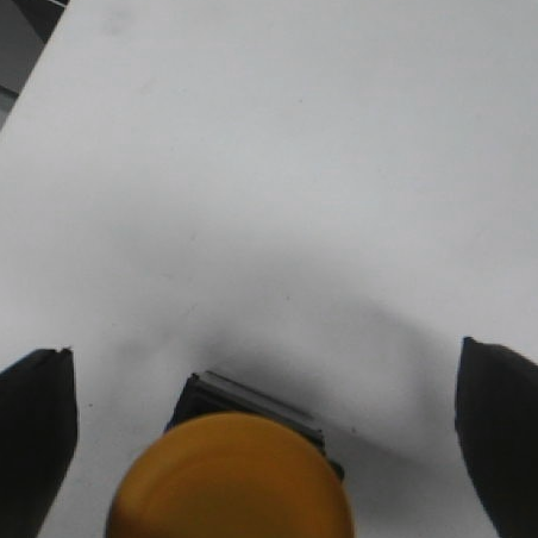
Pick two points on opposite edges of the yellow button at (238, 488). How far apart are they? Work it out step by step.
Real span: about 3.4 cm
Opposite edges: (119, 488), (342, 488)
Span in pixels = 342 - 119 = 223 px
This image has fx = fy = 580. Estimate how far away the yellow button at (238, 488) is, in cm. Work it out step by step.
Depth = focal length * real span / span in pixels = 580 * 3.4 / 223 = 8.8 cm
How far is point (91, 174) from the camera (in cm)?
17.2
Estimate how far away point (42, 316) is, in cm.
16.6
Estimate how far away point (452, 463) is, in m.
0.163
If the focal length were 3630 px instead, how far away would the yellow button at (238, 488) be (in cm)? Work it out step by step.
Depth = focal length * real span / span in pixels = 3630 * 3.4 / 223 = 55.3 cm
